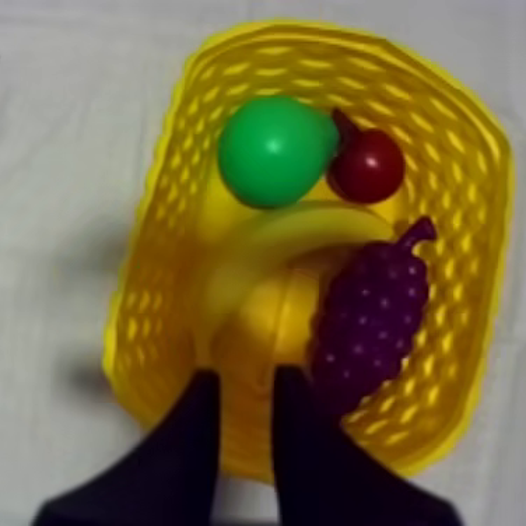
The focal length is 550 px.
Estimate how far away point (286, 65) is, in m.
0.281
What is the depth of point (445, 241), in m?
0.303
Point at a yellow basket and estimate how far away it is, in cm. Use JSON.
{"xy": [318, 63], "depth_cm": 28.0}
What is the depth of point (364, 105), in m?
0.311
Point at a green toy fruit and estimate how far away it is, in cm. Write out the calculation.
Location: (279, 137)
Edge pixels: (246, 204), (298, 102)
Size in pixels = √((298 − 246)² + (204 − 102)²) = 114 px
True size ≈ 6.5 cm
Distance from the camera = focal length × true size / size in pixels = 550 × 6.5 / 114 = 31.4 cm
